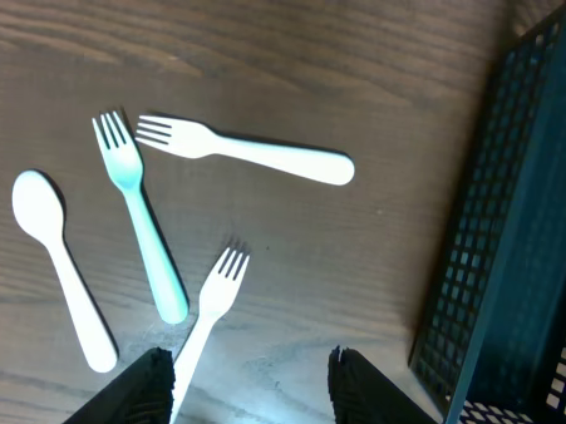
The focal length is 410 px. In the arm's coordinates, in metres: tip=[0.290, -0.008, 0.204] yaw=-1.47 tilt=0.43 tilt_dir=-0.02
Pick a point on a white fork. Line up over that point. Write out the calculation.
White fork: pixel (178, 137)
Going straight down, the gripper lands at: (230, 262)
Gap right in the picture ≈ -0.039 m
Gap up in the picture ≈ 0.092 m
Picture right, in the arm's axes = (cos(yaw), sin(yaw)) = (cos(-1.47), sin(-1.47)) = (0.101, -0.995)
Picture up, in the arm's axes = (-sin(yaw), cos(yaw)) = (0.995, 0.101)
Move = gap right · picture right + gap up · picture up = -0.039 · (0.101, -0.995) + 0.092 · (0.995, 0.101) = (0.088, 0.048) m
Goal = tip + move = (0.290, -0.008) + (0.088, 0.048) = (0.378, 0.040) m
Distance to move = √(0.088² + 0.048²) = 0.100 m
Lined up already (within 0.02 m)? 0.100 ≥ 0.02, so no
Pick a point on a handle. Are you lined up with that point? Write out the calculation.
Handle: pixel (165, 282)
Going straight down, the gripper lands at: (230, 262)
Gap right in the picture ≈ -0.049 m
Gap up in the picture ≈ -0.015 m
Picture right, in the arm's axes = (cos(yaw), sin(yaw)) = (cos(-1.47), sin(-1.47)) = (0.101, -0.995)
Picture up, in the arm's axes = (-sin(yaw), cos(yaw)) = (0.995, 0.101)
Move = gap right · picture right + gap up · picture up = -0.049 · (0.101, -0.995) + (-0.015) · (0.995, 0.101) = (-0.020, 0.047) m
Goal = tip + move = (0.290, -0.008) + (-0.020, 0.047) = (0.270, 0.039) m
Distance to move = √((-0.020)² + 0.047²) = 0.051 m
Lined up (within 0.02 m)? 0.051 ≥ 0.02, so no
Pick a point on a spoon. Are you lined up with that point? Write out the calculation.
Spoon: pixel (37, 202)
Going straight down, the gripper lands at: (230, 262)
Gap right in the picture ≈ -0.142 m
Gap up in the picture ≈ 0.044 m
Picture right, in the arm's axes = (cos(yaw), sin(yaw)) = (cos(-1.47), sin(-1.47)) = (0.101, -0.995)
Picture up, in the arm's axes = (-sin(yaw), cos(yaw)) = (0.995, 0.101)
Move = gap right · picture right + gap up · picture up = -0.142 · (0.101, -0.995) + 0.044 · (0.995, 0.101) = (0.029, 0.146) m
Goal = tip + move = (0.290, -0.008) + (0.029, 0.146) = (0.319, 0.138) m
Distance to move = √(0.029² + 0.146²) = 0.149 m
Lined up (within 0.02 m)? 0.149 ≥ 0.02, so no
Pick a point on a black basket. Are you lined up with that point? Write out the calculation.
Black basket: pixel (530, 349)
Going straight down, the gripper lands at: (230, 262)
Gap right in the picture ≈ 0.237 m
Gap up in the picture ≈ -0.067 m
Picture right, in the arm's axes = (cos(yaw), sin(yaw)) = (cos(-1.47), sin(-1.47)) = (0.101, -0.995)
Picture up, in the arm's axes = (-sin(yaw), cos(yaw)) = (0.995, 0.101)
Move = gap right · picture right + gap up · picture up = 0.237 · (0.101, -0.995) + (-0.067) · (0.995, 0.101) = (-0.043, -0.243) m
Goal = tip + move = (0.290, -0.008) + (-0.043, -0.243) = (0.247, -0.251) m
Distance to move = √((-0.043)² + (-0.243)²) = 0.247 m
Lined up (within 0.02 m)? 0.247 ≥ 0.02, so no
